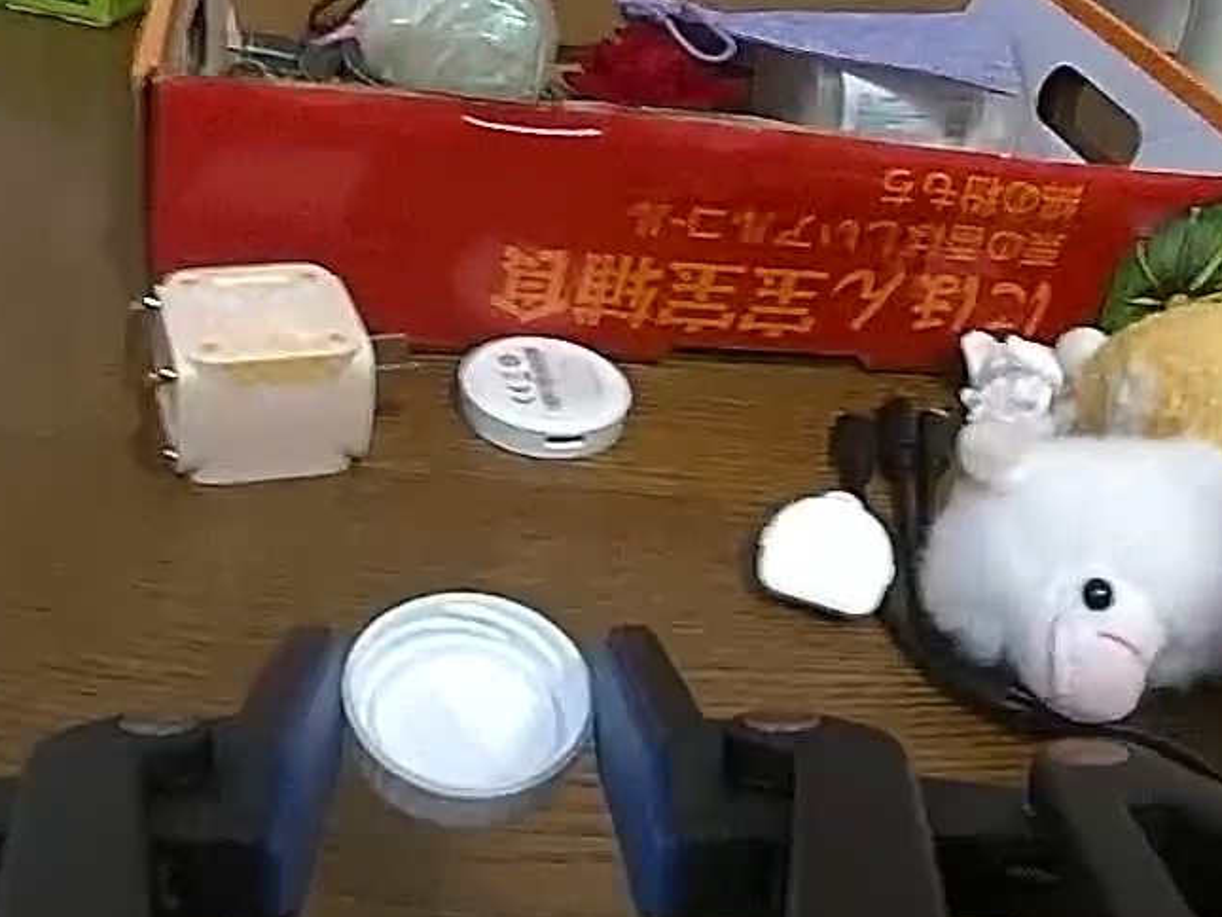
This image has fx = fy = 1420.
- Starting at the toy and applying the offset to the white bottle cap located at 467,724 twice, on which side of the white bottle cap located at 467,724 do you land, left or right?
= left
- Viewing this image upside down (turned, not mirrored), which side of the beige charger cube located at 254,374 is the white bottle cap located at 467,724 on, left or right?
= left
- If a radar at the camera scanned the scene, which of the toy or the white bottle cap located at 467,724 would give the longer echo delay?
= the toy
- To crop the toy out of the photo while keeping the beige charger cube located at 254,374, which edge should you trim from: top or bottom?
= bottom
- Sliding the toy toward the beige charger cube located at 254,374? Push it left or right, as the camera sees it?
= left
- Zoomed in at the top of this image and scrolling down, which of the toy or the beige charger cube located at 254,374 comes into view first?
= the beige charger cube
